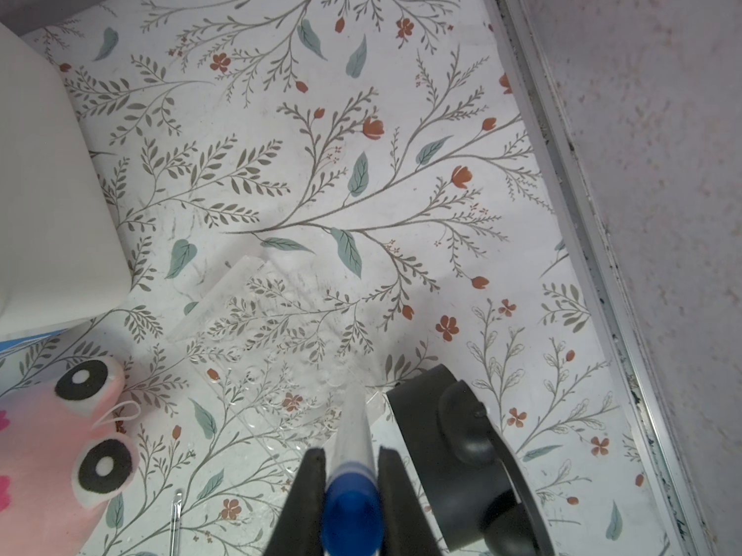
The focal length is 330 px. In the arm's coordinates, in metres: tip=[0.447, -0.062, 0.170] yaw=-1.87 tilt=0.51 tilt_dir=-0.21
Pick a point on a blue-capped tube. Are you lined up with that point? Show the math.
Blue-capped tube: at (351, 504)
Going straight down, the gripper lands at: (349, 469)
Gap right in the image ~ 0.001 m
Gap up in the image ~ 0.003 m
Image right, in the arm's axes = (cos(yaw), sin(yaw)) = (cos(-1.87), sin(-1.87)) = (-0.295, -0.956)
Image up, in the arm's axes = (-sin(yaw), cos(yaw)) = (0.956, -0.295)
Move = gap right * image right + gap up * image up = 0.001 * (-0.295, -0.956) + 0.003 * (0.956, -0.295) = (0.003, -0.002) m
New position = tip + move = (0.447, -0.062) + (0.003, -0.002) = (0.450, -0.064) m
Distance to move = sqrt(0.003**2 + (-0.002)**2) = 0.004 m
Lined up (within 0.02 m)? 0.004 < 0.02, so yes
